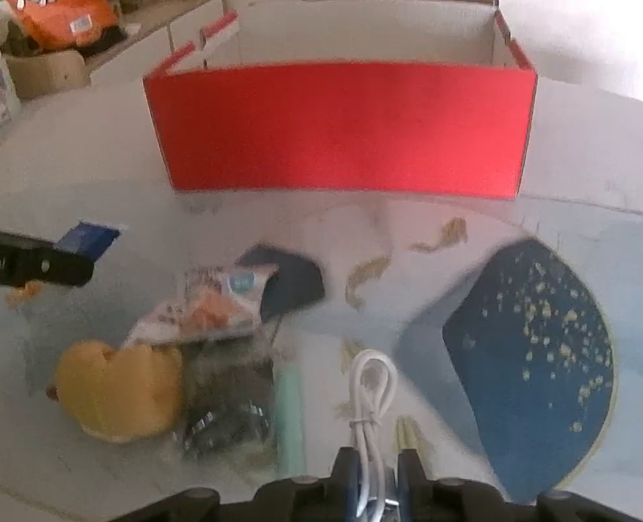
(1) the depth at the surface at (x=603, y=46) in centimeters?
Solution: 102
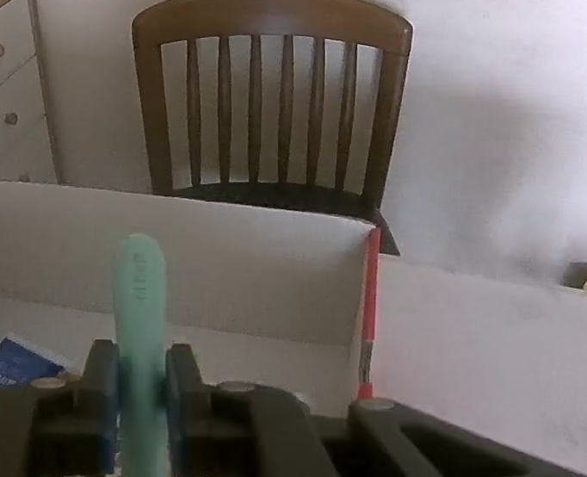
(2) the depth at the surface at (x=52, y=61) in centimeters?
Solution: 117
